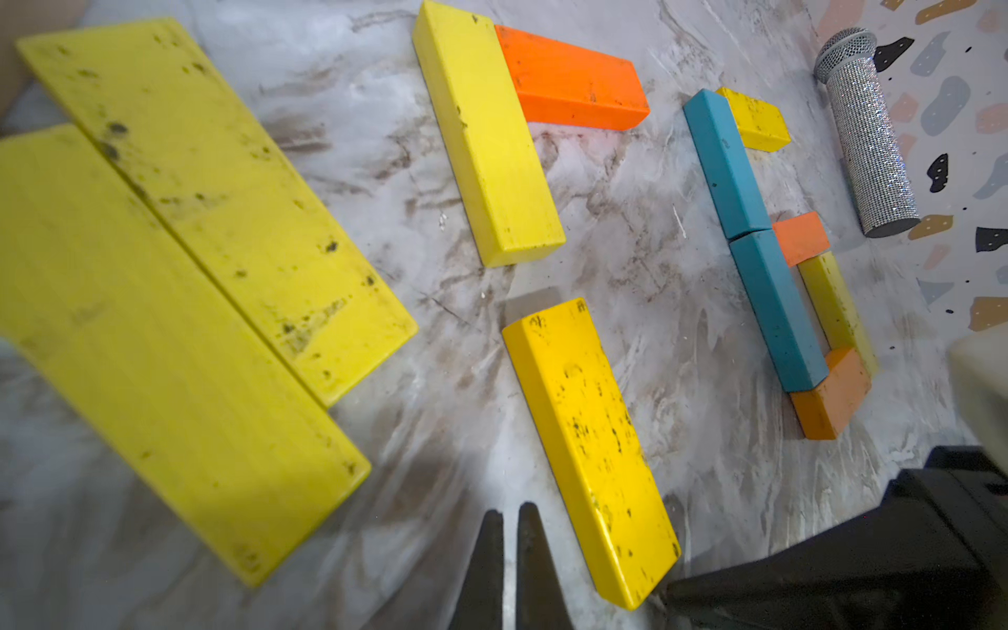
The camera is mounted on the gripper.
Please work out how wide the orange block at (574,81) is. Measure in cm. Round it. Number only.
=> 4
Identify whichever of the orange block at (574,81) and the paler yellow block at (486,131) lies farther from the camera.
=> orange block
